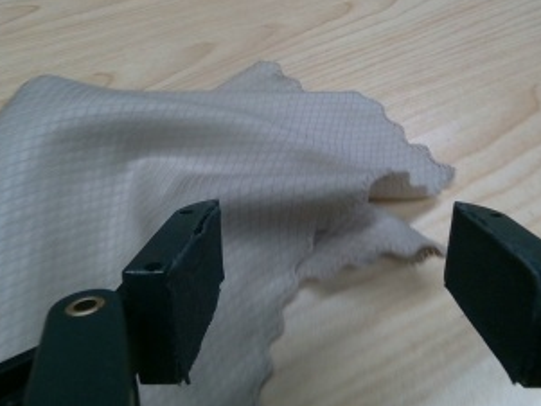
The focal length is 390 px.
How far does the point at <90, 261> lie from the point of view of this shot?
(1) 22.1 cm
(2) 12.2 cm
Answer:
2
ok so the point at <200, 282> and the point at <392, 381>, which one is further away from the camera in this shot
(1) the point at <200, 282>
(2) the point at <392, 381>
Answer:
2
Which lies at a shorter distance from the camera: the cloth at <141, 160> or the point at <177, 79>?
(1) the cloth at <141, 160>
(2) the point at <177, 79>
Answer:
1
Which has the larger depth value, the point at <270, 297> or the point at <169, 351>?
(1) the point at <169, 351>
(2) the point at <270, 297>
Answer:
2
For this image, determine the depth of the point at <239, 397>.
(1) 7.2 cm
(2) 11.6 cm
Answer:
2
